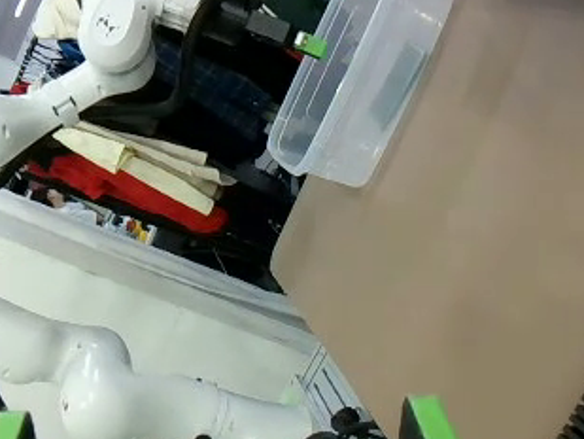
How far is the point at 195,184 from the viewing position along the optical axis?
2.13 m

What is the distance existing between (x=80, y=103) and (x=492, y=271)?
565 millimetres

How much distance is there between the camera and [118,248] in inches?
88.12

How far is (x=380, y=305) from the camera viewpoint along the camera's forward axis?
75.7 cm

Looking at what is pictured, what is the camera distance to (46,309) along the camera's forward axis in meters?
1.93

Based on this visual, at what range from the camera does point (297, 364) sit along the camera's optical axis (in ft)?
7.17

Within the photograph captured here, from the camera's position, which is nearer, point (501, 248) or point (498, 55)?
point (501, 248)

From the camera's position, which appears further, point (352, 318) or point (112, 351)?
point (112, 351)

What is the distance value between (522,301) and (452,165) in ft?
0.74

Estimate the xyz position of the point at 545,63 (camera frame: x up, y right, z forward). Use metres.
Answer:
(0.152, 0.252, 0.633)

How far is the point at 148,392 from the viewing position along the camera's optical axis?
95.2 cm

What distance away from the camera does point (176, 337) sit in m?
2.06

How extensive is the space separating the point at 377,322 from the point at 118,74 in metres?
0.45

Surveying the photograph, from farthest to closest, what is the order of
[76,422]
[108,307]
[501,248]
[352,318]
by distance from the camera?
[108,307] > [76,422] > [352,318] > [501,248]

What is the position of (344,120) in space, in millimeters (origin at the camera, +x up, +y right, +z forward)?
(122, 66, 835)

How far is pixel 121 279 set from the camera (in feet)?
6.53

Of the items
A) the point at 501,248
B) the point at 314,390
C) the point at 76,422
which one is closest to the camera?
the point at 501,248

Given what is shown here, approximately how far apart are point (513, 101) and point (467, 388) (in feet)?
0.95

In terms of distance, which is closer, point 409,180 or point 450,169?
point 450,169

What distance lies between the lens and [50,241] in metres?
2.00

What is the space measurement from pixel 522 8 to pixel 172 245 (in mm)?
2014

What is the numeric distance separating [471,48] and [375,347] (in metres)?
0.36

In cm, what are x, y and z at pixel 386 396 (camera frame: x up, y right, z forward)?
(-17.8, 9.8, 67.4)
